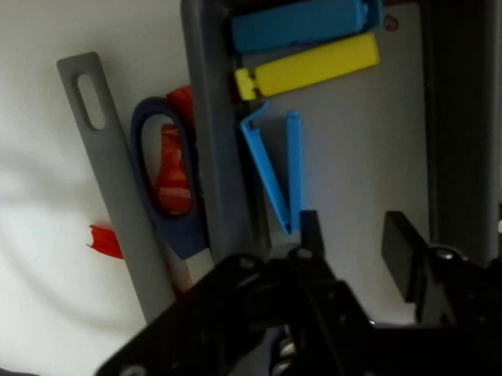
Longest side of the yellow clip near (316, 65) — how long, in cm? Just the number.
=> 6.2
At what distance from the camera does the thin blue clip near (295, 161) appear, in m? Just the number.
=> 0.177
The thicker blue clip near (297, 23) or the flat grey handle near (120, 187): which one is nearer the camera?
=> thicker blue clip
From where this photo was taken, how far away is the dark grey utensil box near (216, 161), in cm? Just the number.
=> 15.1
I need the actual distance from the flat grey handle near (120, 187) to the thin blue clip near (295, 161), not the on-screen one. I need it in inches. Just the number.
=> 3.4
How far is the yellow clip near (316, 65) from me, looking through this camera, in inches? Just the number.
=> 6.8
